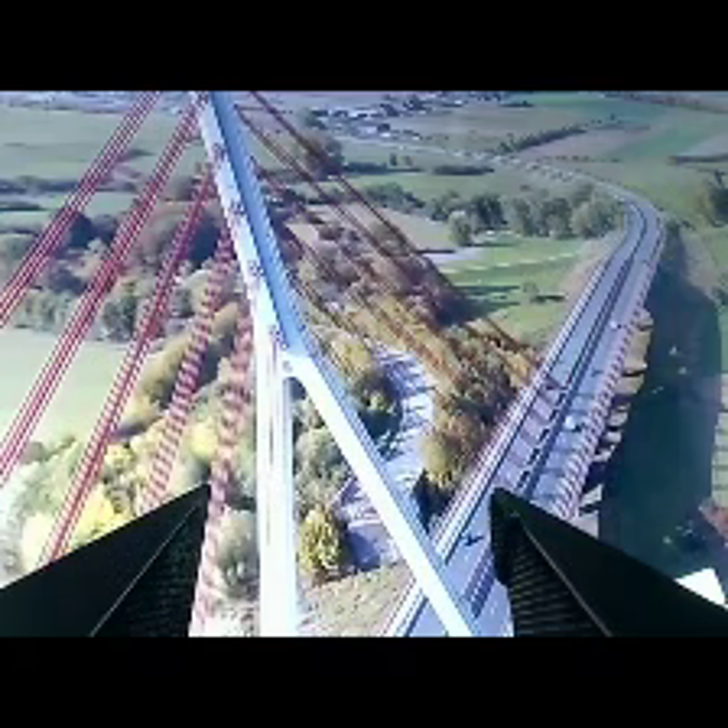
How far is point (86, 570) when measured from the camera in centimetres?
11.7
